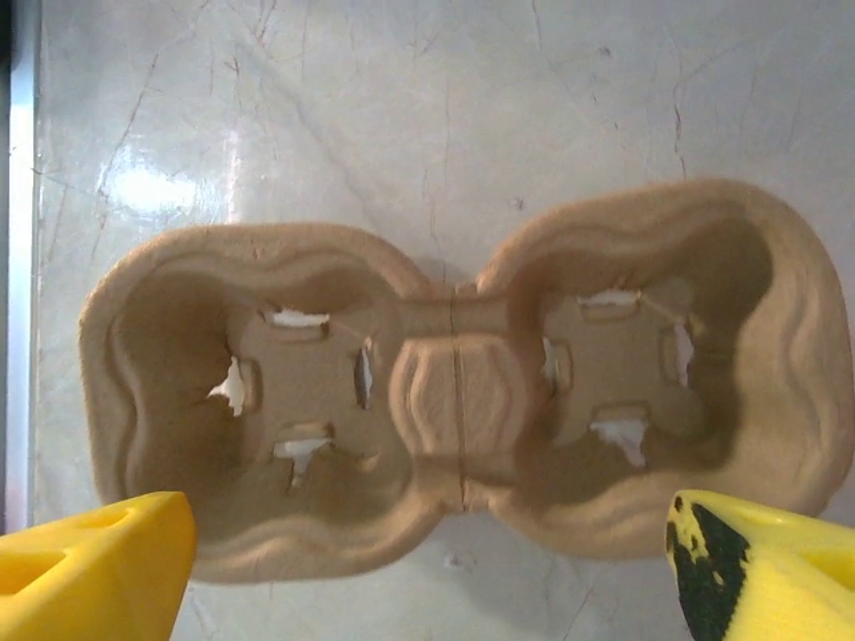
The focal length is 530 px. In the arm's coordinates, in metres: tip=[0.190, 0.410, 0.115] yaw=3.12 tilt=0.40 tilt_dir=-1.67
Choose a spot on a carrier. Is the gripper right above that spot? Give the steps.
Carrier: pixel (454, 387)
Where the gripper would land: (421, 430)
Offset right in the image ≈ 0.010 m
Offset up in the image ≈ 0.012 m
Image right, in the arm's axes = (cos(yaw), sin(yaw)) = (cos(3.12), sin(3.12)) = (-1.000, 0.022)
Image up, in the arm's axes = (-sin(yaw), cos(yaw)) = (-0.022, -1.000)
Move = offset right · image right + offset up · image up = 0.010 · (-1.000, 0.022) + 0.012 · (-0.022, -1.000) = (-0.010, -0.012) m
Goal = tip + move = (0.190, 0.410) + (-0.010, -0.012) = (0.180, 0.398) m
Length of the move = √((-0.010)² + (-0.012)²) = 0.016 m
Lined up (within 0.02 m)? 0.016 < 0.02, so yes
